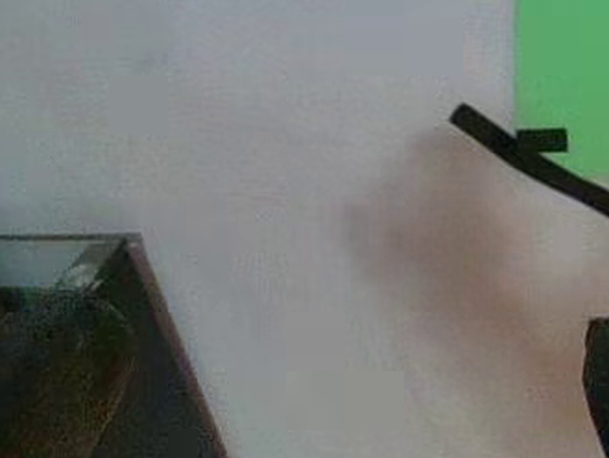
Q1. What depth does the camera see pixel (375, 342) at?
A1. 63.4 cm

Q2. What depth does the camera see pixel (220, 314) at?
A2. 67.1 cm

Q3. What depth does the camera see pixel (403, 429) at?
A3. 69.6 cm

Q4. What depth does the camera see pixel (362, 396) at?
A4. 68.1 cm

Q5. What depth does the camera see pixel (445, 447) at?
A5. 69.7 cm

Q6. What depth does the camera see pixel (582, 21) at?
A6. 43.1 cm

